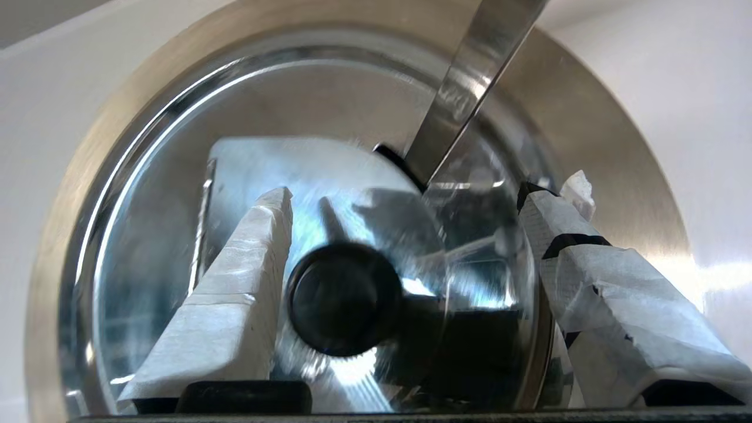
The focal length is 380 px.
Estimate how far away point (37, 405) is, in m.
0.186
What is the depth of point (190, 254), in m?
0.131
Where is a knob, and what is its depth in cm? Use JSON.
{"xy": [344, 300], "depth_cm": 9.8}
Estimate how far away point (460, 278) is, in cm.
10.2
